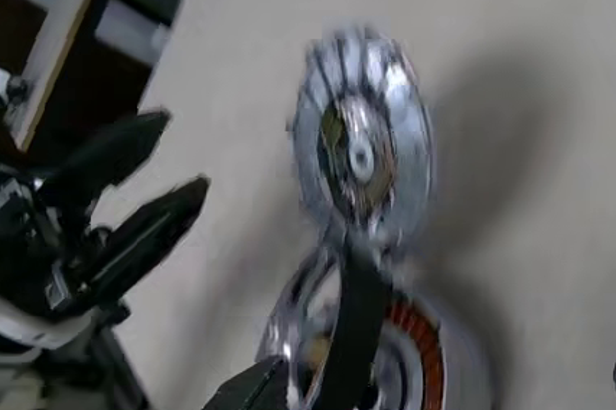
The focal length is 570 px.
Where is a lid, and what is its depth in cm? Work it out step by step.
Pixel: (359, 127)
Opposite edges: (349, 28), (374, 250)
Span in the image = √((374 - 349)² + (250 - 28)²) = 223 px
Physical span ≈ 7.5 cm
Distance from the camera = focal length · physical span / span in the image = 570 · 7.5 / 223 = 19.2 cm
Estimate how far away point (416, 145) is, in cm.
18.4
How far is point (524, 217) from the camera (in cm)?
20.1
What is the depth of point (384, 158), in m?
0.193
